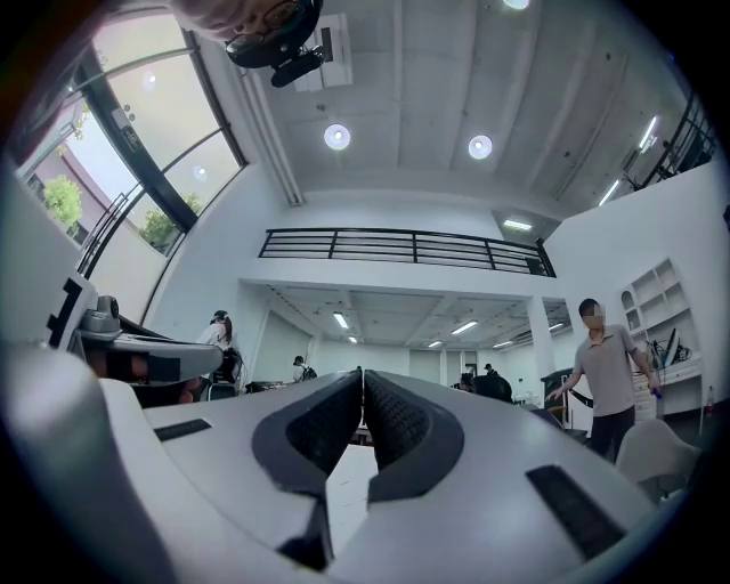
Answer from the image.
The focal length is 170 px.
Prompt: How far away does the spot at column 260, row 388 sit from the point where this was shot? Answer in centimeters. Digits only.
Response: 273.7

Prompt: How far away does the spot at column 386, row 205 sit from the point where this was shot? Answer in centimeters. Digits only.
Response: 361.6

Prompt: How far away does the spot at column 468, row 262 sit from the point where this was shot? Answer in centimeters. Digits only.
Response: 284.9

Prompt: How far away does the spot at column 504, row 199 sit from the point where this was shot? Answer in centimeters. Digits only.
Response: 333.1

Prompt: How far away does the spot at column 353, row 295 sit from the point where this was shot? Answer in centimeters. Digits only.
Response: 337.8

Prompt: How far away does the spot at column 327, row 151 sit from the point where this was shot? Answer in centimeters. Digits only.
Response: 367.0

